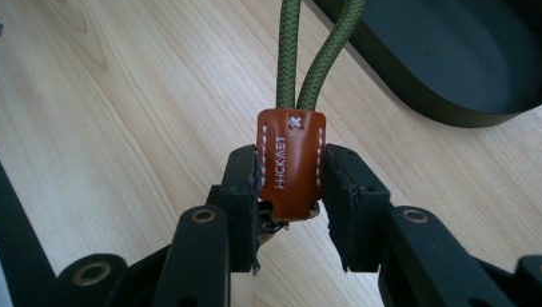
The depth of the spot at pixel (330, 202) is 94 mm.
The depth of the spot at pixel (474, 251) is 210 mm.
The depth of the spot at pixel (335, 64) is 244 mm.
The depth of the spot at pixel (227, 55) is 241 mm.
